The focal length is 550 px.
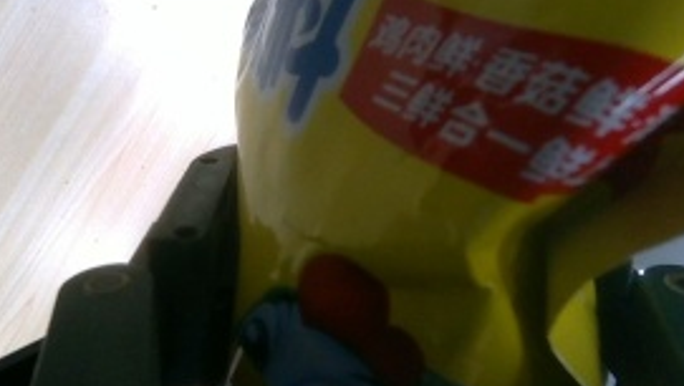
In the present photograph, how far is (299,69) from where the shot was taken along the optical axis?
6.5 centimetres

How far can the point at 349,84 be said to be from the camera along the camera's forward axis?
0.062 meters

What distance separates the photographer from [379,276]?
0.064 metres

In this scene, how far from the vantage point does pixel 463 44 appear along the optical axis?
5.5cm

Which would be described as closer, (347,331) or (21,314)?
(347,331)

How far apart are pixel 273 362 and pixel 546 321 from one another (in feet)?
0.109

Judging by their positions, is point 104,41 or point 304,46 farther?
point 104,41

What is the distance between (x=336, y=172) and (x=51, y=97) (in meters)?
0.204

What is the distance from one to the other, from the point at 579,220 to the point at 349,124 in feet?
0.090

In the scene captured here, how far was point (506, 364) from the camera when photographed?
64 millimetres

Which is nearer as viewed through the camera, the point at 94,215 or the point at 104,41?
the point at 104,41

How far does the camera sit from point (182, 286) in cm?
7.6

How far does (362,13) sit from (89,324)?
0.155 feet

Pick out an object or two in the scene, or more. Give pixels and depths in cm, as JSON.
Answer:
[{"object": "bag", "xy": [483, 76], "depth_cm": 5.5}]

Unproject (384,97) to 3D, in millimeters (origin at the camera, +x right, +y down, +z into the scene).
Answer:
(5, -11, 60)

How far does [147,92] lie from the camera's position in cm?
29.0

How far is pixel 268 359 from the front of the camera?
0.071m

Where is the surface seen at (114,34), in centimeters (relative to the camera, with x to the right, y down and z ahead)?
(-10.1, -7.1, 23.4)
